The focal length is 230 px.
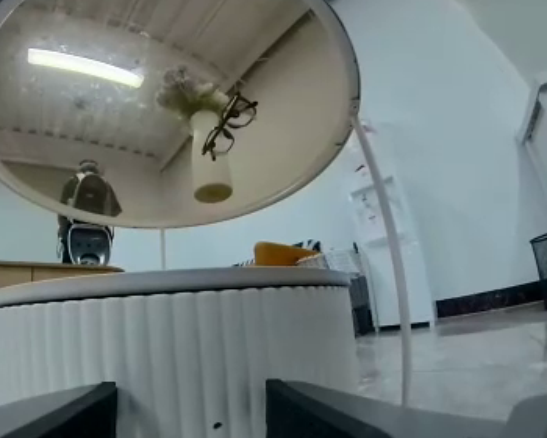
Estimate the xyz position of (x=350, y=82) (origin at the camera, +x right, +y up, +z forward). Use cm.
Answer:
(10.3, 17.1, 29.8)

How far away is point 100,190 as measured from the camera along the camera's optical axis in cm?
37.8

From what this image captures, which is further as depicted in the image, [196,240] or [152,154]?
[196,240]

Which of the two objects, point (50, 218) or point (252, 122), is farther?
point (50, 218)

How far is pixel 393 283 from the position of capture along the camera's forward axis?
1.187m

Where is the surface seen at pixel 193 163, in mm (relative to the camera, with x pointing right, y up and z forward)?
(-137, 102, 407)

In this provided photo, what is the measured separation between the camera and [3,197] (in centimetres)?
186.5

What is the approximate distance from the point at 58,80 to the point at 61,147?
121 mm

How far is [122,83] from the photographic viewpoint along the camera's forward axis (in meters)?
0.225

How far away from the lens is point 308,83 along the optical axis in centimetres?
29.6

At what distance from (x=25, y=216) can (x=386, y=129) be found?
155.55 inches

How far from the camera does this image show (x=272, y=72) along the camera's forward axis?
0.275m

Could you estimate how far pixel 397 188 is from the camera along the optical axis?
1.280 meters

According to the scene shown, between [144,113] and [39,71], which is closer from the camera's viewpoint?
[39,71]

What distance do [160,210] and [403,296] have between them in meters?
0.497

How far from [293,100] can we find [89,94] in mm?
254

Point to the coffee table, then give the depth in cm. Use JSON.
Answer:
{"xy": [161, 52], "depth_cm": 20.9}

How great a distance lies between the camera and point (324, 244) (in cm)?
181.9
